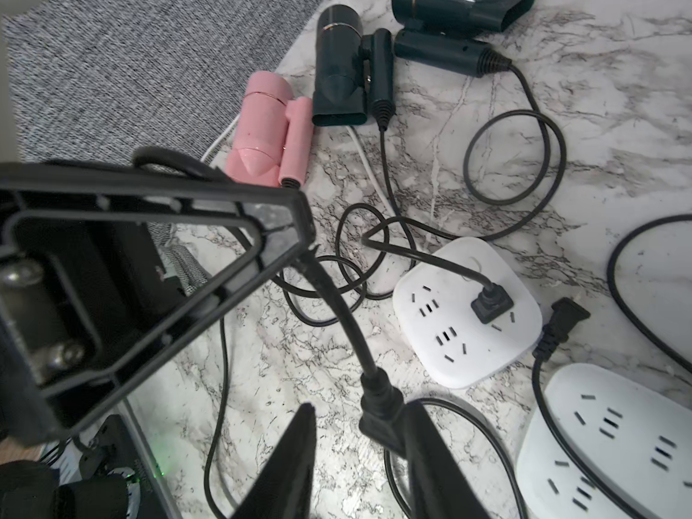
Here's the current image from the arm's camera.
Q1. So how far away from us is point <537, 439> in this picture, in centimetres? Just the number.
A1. 19.7

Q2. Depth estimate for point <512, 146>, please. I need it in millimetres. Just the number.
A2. 299

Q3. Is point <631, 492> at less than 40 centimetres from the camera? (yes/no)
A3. yes

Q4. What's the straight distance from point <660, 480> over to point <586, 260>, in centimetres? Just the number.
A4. 13.8

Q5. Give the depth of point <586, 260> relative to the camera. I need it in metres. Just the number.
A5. 0.240

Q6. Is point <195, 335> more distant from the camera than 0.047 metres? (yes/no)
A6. yes

